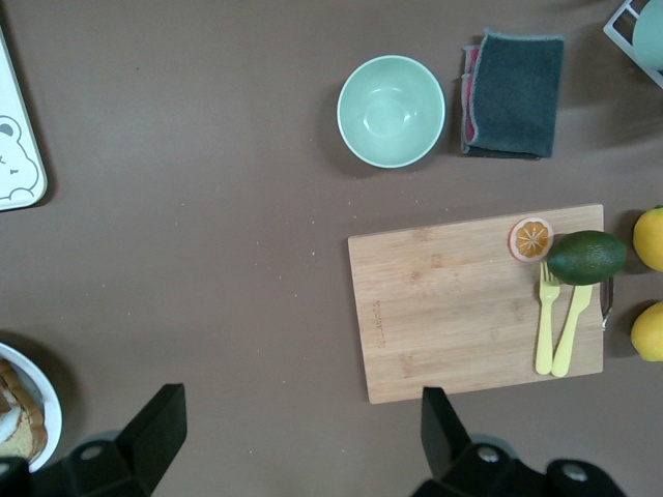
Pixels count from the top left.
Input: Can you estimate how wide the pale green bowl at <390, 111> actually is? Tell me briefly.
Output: The pale green bowl at <390, 111> has a width of 12.0cm.
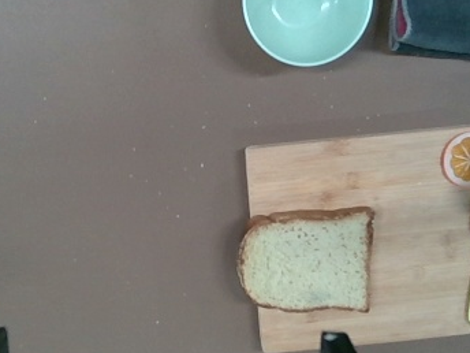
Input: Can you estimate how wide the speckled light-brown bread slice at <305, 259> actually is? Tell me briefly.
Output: The speckled light-brown bread slice at <305, 259> has a width of 13.9cm.
